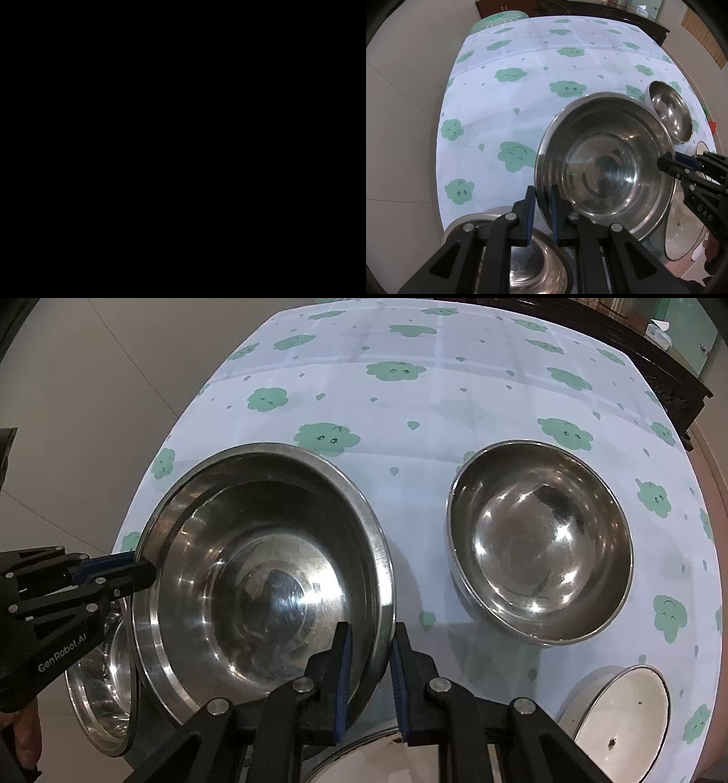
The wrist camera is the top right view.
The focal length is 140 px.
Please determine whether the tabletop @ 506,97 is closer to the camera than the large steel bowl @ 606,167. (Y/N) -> N
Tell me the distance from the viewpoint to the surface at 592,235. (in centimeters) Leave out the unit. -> 6.1
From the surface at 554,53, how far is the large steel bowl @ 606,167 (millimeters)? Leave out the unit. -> 272
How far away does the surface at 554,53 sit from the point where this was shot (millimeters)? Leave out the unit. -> 255
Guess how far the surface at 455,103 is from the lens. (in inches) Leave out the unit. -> 9.5
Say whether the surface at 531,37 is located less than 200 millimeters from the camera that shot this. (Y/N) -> N
